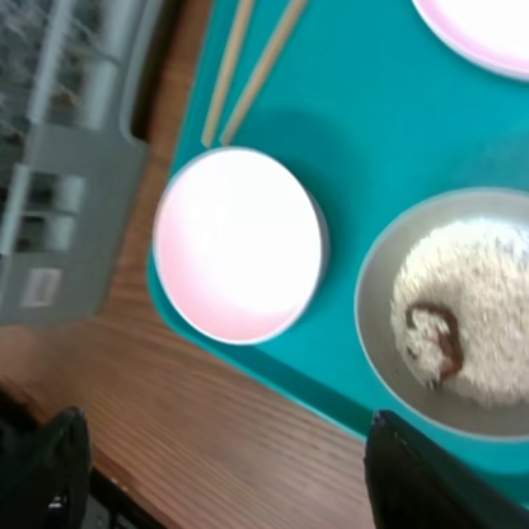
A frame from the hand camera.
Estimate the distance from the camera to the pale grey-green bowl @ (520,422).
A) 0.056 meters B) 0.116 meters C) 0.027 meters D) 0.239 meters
D

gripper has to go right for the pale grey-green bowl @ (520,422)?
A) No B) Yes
B

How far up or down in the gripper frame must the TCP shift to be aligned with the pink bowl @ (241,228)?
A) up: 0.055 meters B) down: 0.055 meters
B

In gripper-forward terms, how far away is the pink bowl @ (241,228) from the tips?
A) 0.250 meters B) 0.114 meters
A

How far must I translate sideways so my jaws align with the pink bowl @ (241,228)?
right: 0.009 meters

